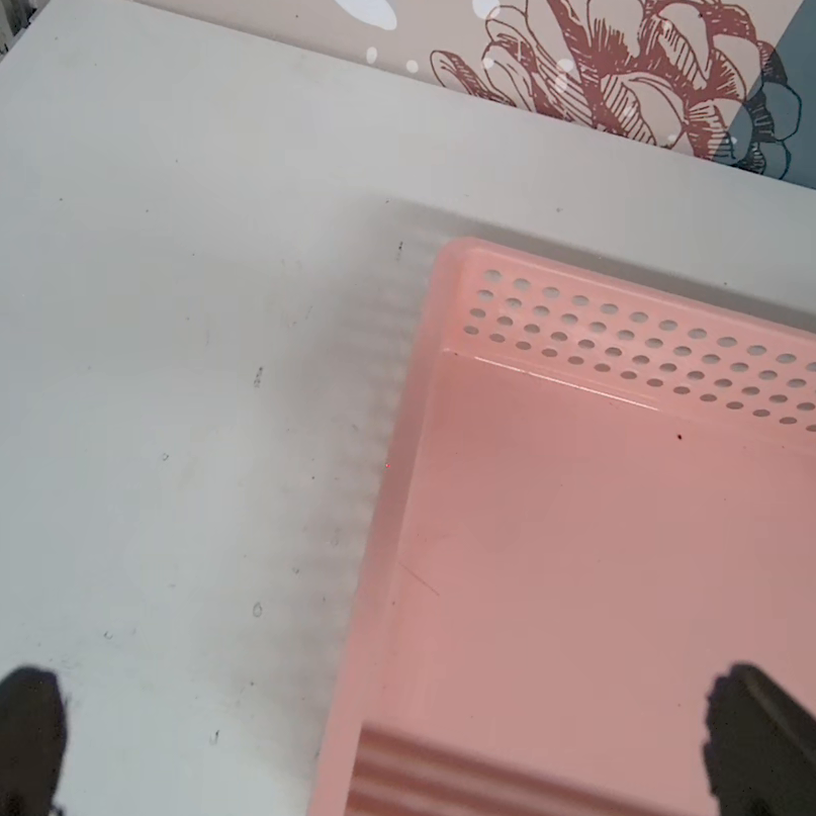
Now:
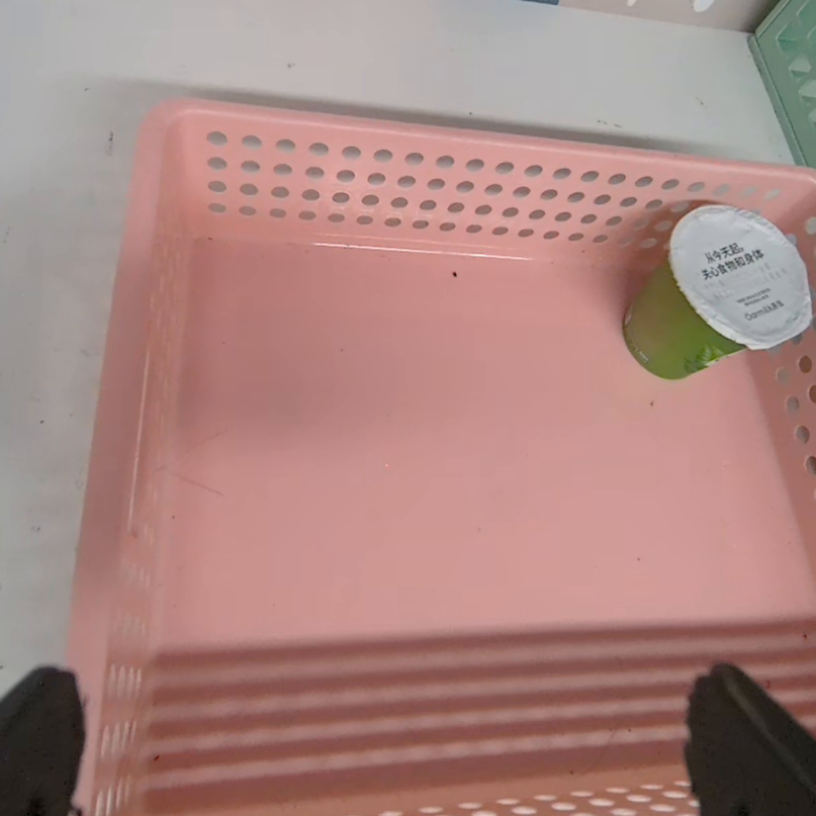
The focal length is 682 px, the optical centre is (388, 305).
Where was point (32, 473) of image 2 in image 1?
[300, 521]
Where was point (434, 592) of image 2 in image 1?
[638, 752]
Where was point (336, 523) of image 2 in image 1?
[550, 650]
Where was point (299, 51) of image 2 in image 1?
[569, 198]
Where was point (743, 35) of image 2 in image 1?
out of view
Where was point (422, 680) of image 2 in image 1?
out of view
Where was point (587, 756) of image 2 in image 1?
out of view
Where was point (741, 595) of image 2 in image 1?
out of view
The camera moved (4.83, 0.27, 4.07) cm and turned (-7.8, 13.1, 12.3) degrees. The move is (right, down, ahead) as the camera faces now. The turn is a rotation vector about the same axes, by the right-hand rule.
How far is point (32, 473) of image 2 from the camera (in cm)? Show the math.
Match in image 1: (300, 521)
Lens distortion: small, but non-square pixels can throw off triangulation
Estimated depth ≈ 28.6 cm
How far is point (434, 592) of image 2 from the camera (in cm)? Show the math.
Match in image 1: (638, 752)
Lens distortion: small, but non-square pixels can throw off triangulation
Estimated depth ≈ 29.6 cm
